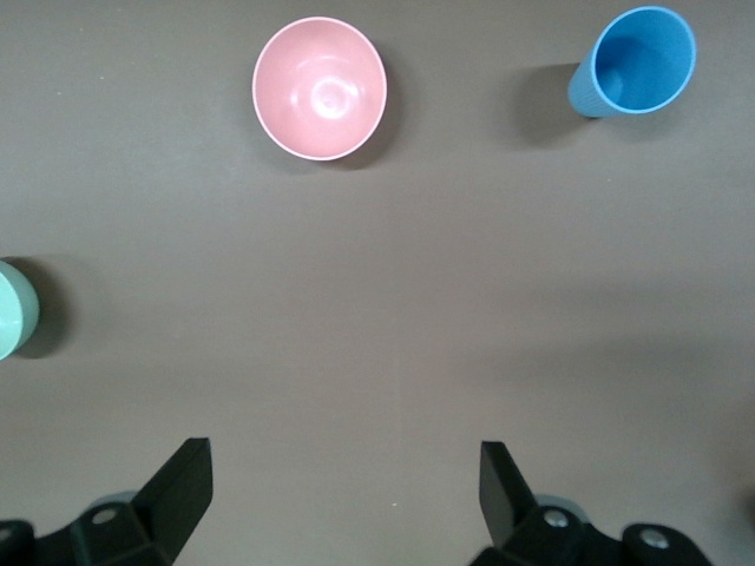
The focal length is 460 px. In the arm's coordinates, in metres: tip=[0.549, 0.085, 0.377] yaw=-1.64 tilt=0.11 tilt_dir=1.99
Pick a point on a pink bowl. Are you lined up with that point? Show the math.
Pink bowl: pixel (319, 83)
Going straight down, the gripper lands at: (398, 282)
Offset right in the picture ~ -0.083 m
Offset up in the picture ~ 0.220 m
Picture right, in the arm's axes = (cos(yaw), sin(yaw)) = (cos(-1.64), sin(-1.64)) = (-0.069, -0.998)
Picture up, in the arm's axes = (-sin(yaw), cos(yaw)) = (0.998, -0.069)
Move = offset right * picture right + offset up * picture up = -0.083 * (-0.069, -0.998) + 0.220 * (0.998, -0.069) = (0.225, 0.068) m
Goal = tip + move = (0.549, 0.085) + (0.225, 0.068) = (0.774, 0.153) m
Length of the move = sqrt(0.225**2 + 0.068**2) = 0.235 m
Lined up (within 0.02 m)? 0.235 >= 0.02, so no
